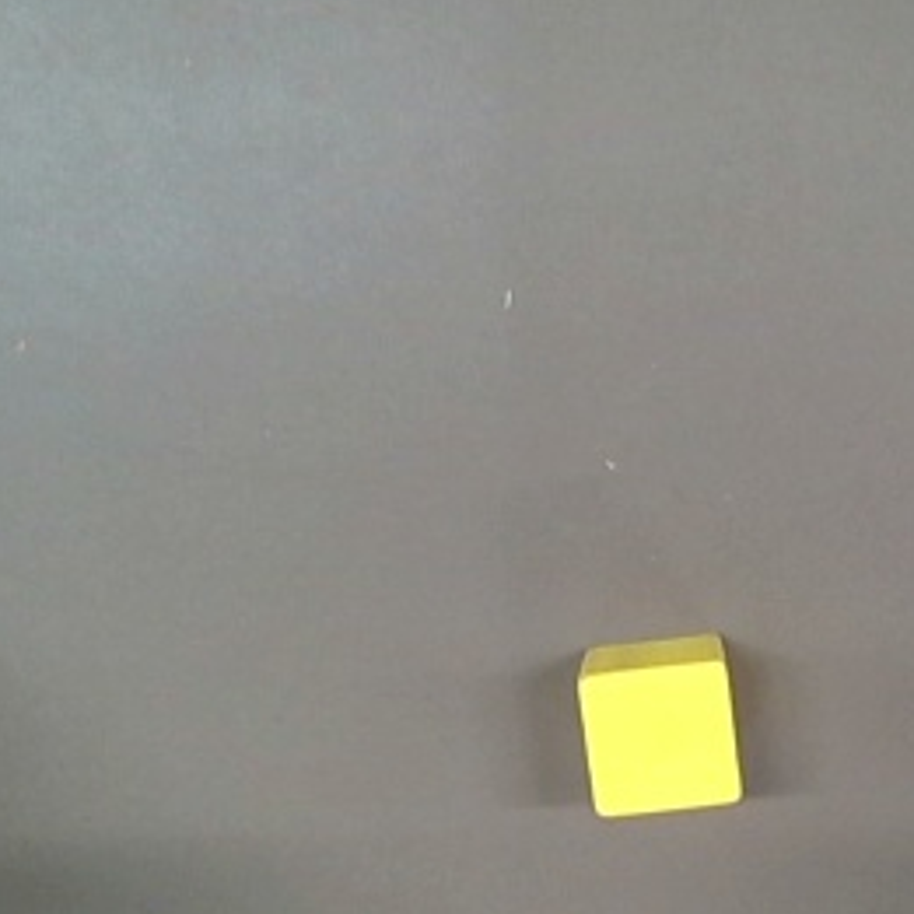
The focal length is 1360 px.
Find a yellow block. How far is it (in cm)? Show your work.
Position in the image: (656, 695)
Edge pixels: (587, 734), (733, 717)
Apparent size = sqrt((733 - 587)**2 + (734 - 717)**2) = 147 px
Real size ~ 4.8 cm
Depth = focal length * real size / apparent size = 1360 * 4.8 / 147 = 44.4 cm
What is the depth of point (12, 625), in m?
0.492
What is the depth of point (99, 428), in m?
0.479
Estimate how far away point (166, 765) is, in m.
0.501
